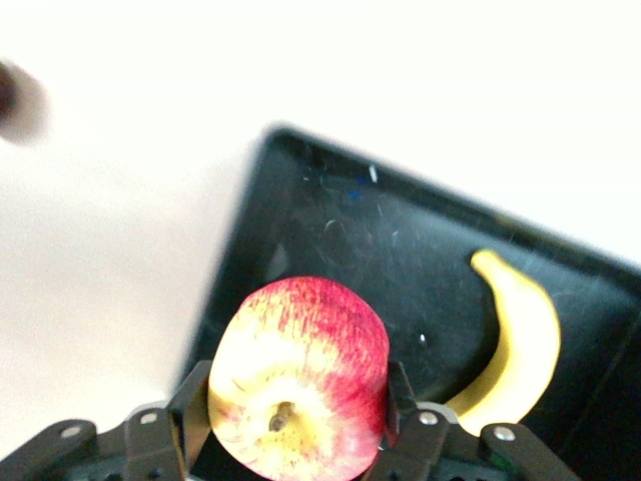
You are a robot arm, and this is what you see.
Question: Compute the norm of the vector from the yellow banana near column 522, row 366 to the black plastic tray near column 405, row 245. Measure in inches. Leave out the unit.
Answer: 5.0

